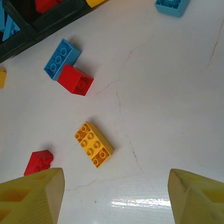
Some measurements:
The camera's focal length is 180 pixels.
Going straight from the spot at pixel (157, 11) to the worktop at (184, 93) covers 4.6 inches.
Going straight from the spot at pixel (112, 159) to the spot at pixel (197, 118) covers 5.1 inches.
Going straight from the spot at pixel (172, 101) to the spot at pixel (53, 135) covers 8.5 inches.
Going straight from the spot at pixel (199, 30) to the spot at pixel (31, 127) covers 12.9 inches.
